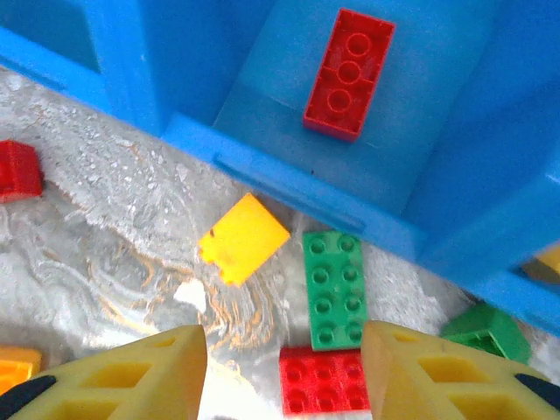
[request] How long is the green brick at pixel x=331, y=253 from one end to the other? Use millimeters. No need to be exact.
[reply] 64
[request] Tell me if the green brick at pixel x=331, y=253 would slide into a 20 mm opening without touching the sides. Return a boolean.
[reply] false
